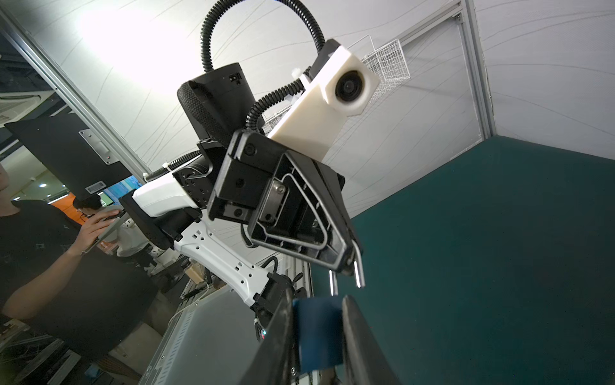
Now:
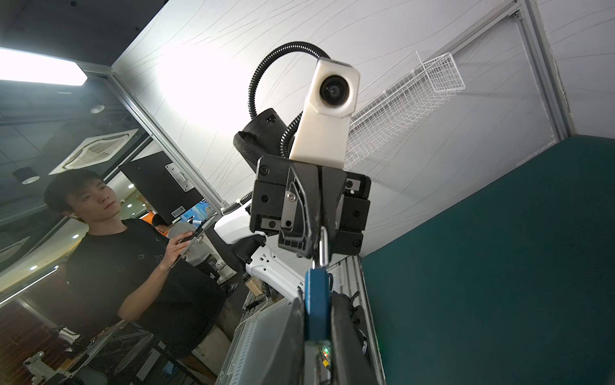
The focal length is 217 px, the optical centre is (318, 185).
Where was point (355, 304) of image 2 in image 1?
[298, 286]
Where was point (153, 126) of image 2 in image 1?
[58, 79]
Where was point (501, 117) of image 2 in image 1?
[441, 113]
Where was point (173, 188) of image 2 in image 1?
[90, 159]
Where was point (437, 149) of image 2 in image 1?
[384, 139]
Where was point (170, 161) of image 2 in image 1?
[85, 125]
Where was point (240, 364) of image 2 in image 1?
[172, 357]
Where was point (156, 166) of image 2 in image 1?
[65, 131]
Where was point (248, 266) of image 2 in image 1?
[177, 243]
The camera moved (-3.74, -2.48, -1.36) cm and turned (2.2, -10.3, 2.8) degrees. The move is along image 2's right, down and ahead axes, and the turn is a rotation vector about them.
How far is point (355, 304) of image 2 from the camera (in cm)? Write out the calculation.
Match in image 1: (298, 286)
Lens distortion: small, but non-square pixels can throw off triangulation
Depth by eye ≈ 62.7 cm
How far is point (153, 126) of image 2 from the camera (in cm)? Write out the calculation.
Match in image 1: (58, 79)
Lens distortion: small, but non-square pixels can throw off triangulation
Depth by eye ≈ 67.5 cm
